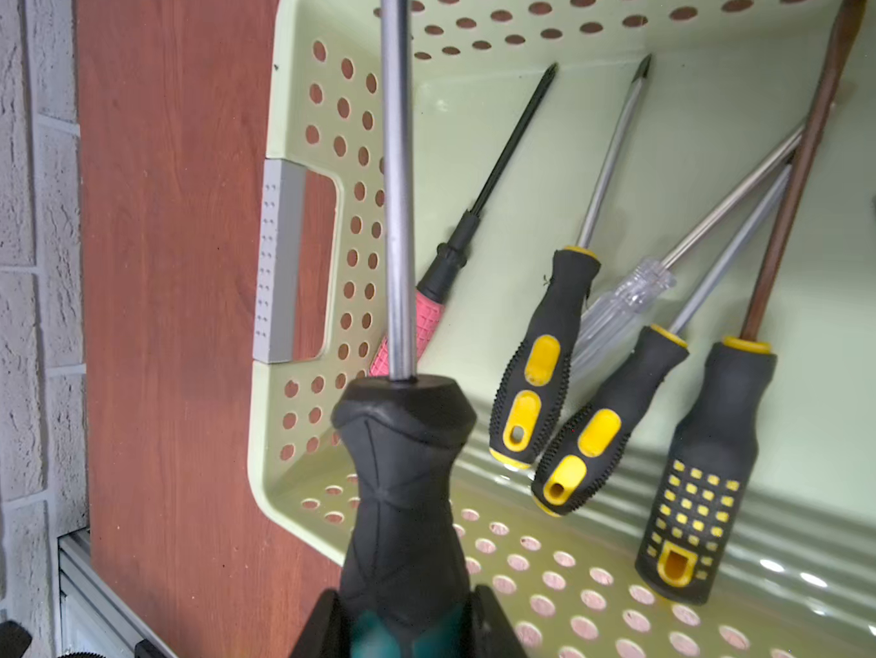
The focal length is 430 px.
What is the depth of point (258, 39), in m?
0.28
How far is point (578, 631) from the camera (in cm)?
15.2
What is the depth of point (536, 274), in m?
0.20
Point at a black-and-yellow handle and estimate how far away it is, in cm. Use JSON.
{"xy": [582, 456], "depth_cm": 17.4}
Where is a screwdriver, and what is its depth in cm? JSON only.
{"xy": [530, 393], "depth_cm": 17.8}
